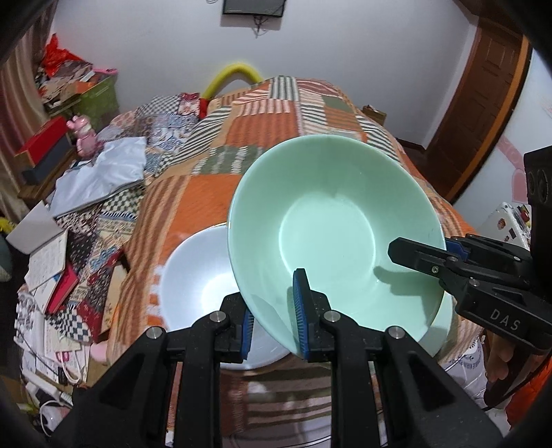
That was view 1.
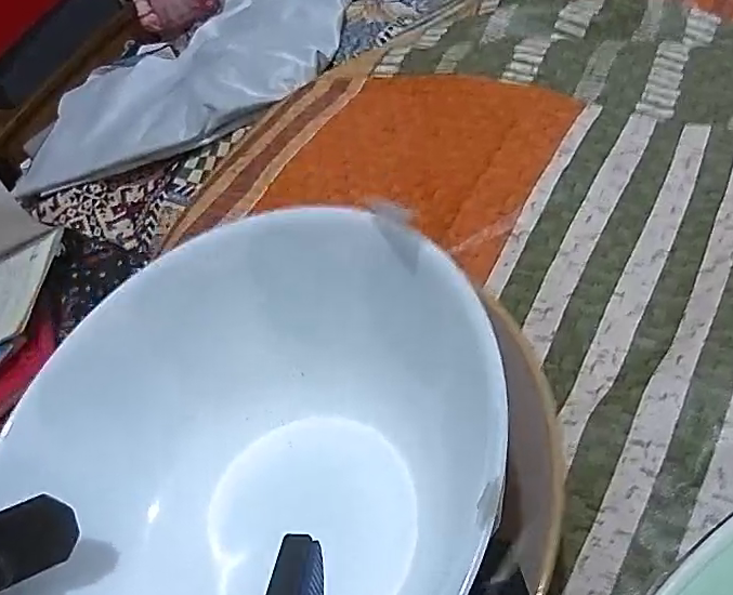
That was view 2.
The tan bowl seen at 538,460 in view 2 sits 12.4 cm from the camera.
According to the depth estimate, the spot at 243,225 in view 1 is 10.8 cm from the camera.
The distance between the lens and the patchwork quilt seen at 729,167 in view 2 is 22.0 cm.
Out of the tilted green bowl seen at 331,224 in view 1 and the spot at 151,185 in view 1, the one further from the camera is the spot at 151,185 in view 1.
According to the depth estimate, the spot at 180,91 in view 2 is 69.6 cm from the camera.
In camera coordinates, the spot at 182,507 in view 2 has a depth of 17.2 cm.
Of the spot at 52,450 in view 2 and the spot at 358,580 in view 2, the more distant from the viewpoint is the spot at 52,450 in view 2.
